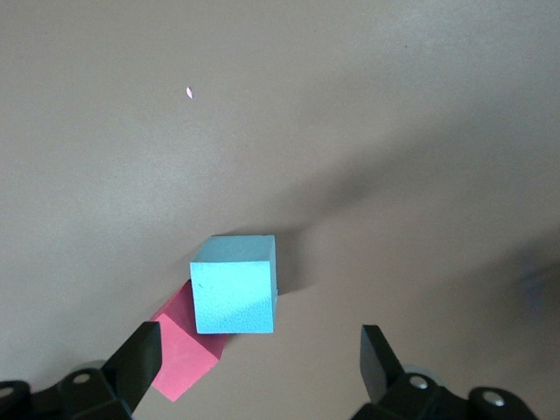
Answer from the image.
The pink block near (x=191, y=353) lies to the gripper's left.
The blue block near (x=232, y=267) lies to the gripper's left.
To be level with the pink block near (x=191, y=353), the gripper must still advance 0.099 meters.
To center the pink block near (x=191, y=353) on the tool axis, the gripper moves 0.063 meters left and 0.058 meters down.
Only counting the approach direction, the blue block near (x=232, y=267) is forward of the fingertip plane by 0.083 meters.
